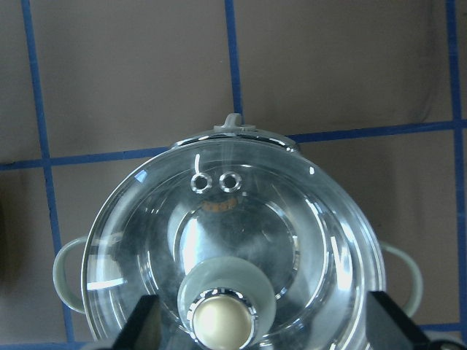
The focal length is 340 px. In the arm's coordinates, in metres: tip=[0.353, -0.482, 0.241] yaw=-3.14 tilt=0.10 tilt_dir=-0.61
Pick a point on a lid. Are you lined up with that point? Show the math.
Lid: pixel (220, 209)
Going straight down, the gripper lands at: (262, 216)
Offset right in the image ~ -0.036 m
Offset up in the image ~ 0.025 m
Image right, in the arm's axes = (cos(yaw), sin(yaw)) = (cos(-3.14), sin(-3.14)) = (-1.000, -0.002)
Image up, in the arm's axes = (-sin(yaw), cos(yaw)) = (0.002, -1.000)
Move = offset right * image right + offset up * image up = -0.036 * (-1.000, -0.002) + 0.025 * (0.002, -1.000) = (0.036, -0.025) m
Goal = tip + move = (0.353, -0.482) + (0.036, -0.025) = (0.389, -0.507) m
Length of the move = sqrt(0.036**2 + (-0.025)**2) = 0.044 m
Lined up (within 0.02 m)? 0.044 >= 0.02, so no
